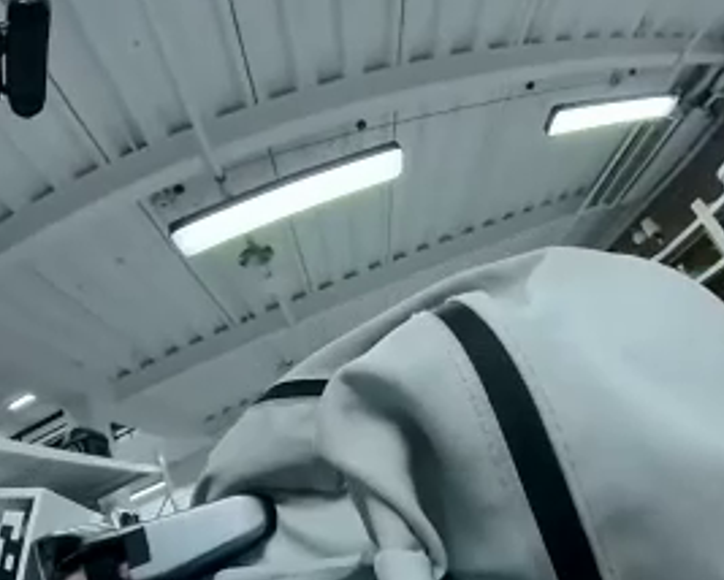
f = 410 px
Is it the spot at pixel 321,182 or the spot at pixel 193,304 that's closer to the camera?
Between the spot at pixel 321,182 and the spot at pixel 193,304, the one more in the foreground is the spot at pixel 321,182.

Is it the spot at pixel 204,234 or the spot at pixel 296,329 that's closer to the camera?
Between the spot at pixel 204,234 and the spot at pixel 296,329, the one more in the foreground is the spot at pixel 204,234.

how far away is the spot at pixel 296,329 from the spot at pixel 489,229
Answer in centimeters.
The 3D distance between the spot at pixel 489,229 and the spot at pixel 296,329 comes to 220 cm.

